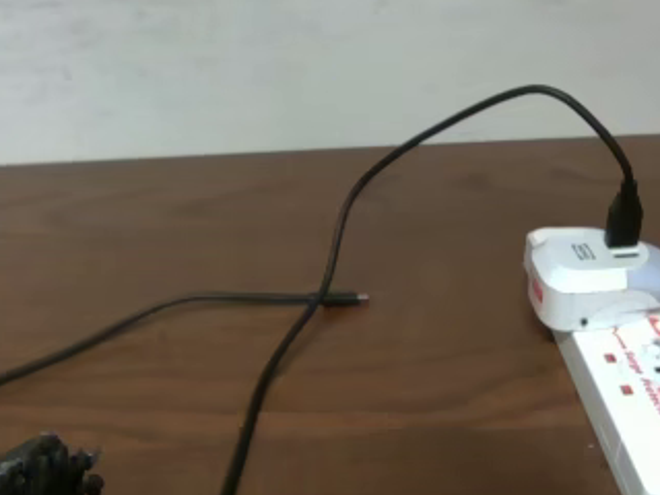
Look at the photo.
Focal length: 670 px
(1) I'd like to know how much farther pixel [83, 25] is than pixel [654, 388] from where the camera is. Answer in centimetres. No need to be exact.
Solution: 27
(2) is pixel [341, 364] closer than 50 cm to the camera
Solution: Yes
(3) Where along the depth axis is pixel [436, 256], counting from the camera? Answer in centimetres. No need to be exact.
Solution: 45
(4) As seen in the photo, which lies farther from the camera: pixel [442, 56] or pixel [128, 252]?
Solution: pixel [442, 56]
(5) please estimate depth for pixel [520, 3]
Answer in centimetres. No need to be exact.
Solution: 54
